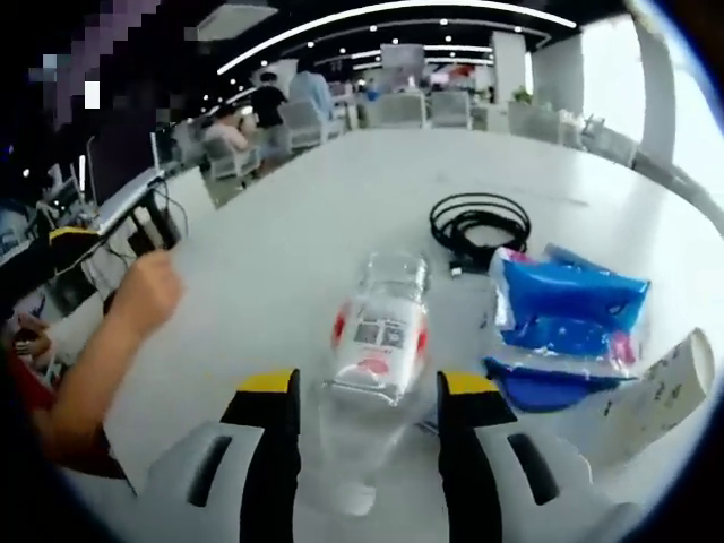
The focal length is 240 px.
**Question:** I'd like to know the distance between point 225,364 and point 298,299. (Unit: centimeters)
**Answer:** 9.2 cm

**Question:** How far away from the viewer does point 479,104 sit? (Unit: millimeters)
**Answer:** 2112 mm

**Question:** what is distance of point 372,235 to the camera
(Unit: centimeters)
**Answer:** 27.6 cm

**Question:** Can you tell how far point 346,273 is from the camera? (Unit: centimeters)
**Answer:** 23.4 cm

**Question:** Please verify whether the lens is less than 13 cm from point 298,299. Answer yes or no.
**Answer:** no

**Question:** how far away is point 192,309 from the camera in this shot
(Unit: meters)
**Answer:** 0.224 m

